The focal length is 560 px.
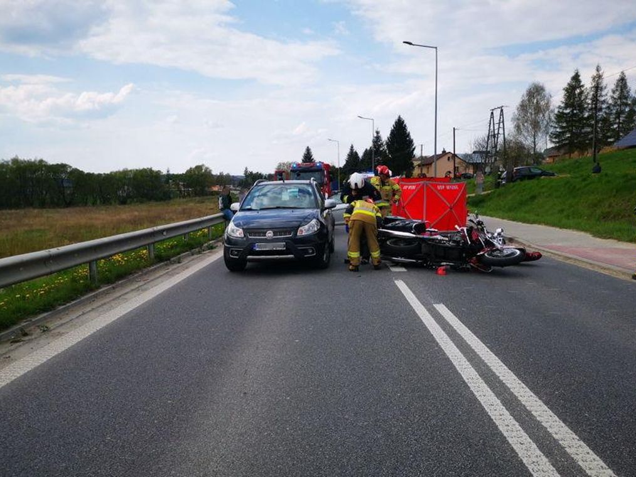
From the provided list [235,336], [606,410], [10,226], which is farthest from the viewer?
[10,226]

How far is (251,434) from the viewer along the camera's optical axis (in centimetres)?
338

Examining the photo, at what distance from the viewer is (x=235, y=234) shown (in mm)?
9774

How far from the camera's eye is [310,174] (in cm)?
2581

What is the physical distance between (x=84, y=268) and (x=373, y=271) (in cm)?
562

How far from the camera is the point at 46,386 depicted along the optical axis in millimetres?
4347

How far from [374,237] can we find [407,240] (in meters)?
0.65

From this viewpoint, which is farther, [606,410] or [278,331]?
[278,331]

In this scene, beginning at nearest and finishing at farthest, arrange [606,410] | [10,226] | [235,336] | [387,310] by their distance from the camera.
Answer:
1. [606,410]
2. [235,336]
3. [387,310]
4. [10,226]

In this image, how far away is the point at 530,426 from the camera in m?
3.40

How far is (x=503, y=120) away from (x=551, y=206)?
46716 mm

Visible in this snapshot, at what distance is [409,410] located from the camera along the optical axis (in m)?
3.67

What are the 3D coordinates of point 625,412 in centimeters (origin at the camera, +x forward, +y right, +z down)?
(359, 198, 111)

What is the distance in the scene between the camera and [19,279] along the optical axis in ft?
21.9

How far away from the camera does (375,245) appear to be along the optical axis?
33.2 ft

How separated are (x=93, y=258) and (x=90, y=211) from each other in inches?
2144

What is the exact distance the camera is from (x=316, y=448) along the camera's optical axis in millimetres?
3174

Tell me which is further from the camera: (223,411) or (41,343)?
(41,343)

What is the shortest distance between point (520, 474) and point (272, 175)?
85.7ft

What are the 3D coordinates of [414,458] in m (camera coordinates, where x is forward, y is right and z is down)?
(3.03, 0.52, 1.18)

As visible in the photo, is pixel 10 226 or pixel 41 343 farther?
pixel 10 226

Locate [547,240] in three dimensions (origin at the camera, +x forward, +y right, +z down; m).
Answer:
(15.41, 6.32, 0.04)

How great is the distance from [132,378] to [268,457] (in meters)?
1.83
